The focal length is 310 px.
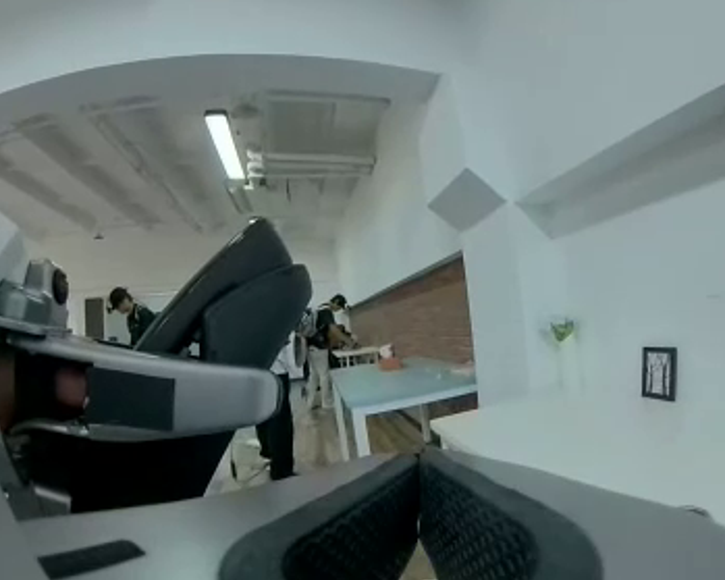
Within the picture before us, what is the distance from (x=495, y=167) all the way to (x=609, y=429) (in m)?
0.97

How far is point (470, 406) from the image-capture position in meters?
1.78

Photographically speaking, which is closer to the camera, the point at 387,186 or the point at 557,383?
the point at 557,383

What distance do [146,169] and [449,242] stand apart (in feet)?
12.77

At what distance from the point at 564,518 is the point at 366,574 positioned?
2.31 inches

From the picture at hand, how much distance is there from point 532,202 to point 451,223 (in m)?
0.43

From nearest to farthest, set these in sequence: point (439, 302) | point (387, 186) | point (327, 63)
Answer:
point (327, 63) → point (439, 302) → point (387, 186)

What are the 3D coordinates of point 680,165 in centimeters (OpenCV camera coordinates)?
(82.6, -34.9, 54.2)

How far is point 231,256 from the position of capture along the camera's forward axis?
0.511 feet

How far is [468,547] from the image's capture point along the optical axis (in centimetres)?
6.9

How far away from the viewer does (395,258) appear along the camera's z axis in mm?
2671

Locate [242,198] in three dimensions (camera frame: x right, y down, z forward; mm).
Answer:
(-1581, -1171, 4001)

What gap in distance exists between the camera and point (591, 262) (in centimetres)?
89.0

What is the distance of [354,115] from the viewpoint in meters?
2.86

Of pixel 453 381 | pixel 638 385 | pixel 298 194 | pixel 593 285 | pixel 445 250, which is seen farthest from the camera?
pixel 298 194

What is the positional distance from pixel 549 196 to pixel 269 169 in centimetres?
288.9

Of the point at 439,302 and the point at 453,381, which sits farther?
the point at 439,302

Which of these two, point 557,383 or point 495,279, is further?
point 495,279

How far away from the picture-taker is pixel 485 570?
61 mm

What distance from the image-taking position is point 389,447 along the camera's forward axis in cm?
244.5

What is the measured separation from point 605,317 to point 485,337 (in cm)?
53.2

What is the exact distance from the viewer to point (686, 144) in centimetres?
51.3

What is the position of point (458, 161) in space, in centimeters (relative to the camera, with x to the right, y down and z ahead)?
(35.6, -50.4, 112.6)
